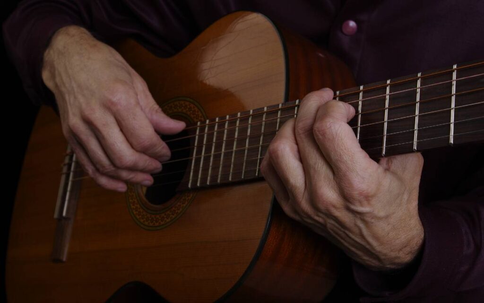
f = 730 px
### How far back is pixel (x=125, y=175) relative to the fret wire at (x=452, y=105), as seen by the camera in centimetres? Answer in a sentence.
Depth difference is 21.9cm.

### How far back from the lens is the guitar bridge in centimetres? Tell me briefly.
84.7cm.

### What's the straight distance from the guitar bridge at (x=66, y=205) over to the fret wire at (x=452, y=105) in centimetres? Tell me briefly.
~48.8cm

